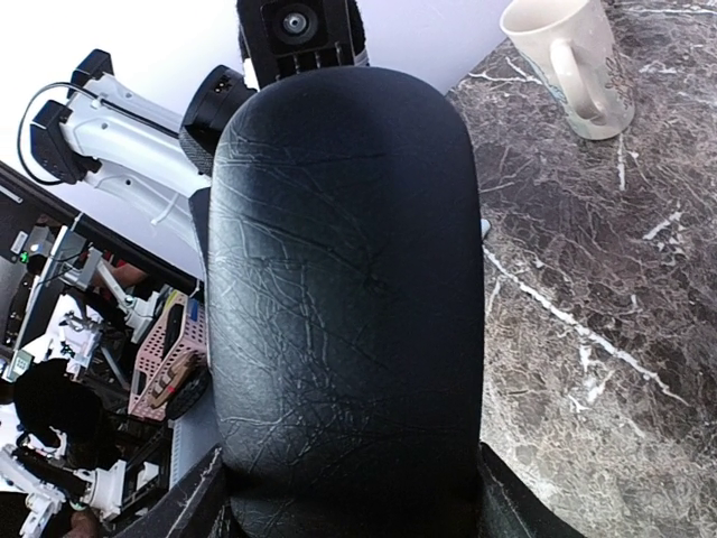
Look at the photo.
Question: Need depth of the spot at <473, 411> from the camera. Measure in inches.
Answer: 3.1 inches

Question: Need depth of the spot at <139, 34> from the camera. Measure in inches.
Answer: 18.3 inches

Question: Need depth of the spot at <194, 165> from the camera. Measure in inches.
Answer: 10.2 inches

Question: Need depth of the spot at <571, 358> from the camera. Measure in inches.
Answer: 9.7 inches

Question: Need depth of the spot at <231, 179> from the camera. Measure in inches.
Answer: 3.1 inches

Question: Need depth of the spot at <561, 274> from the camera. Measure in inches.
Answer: 11.2 inches

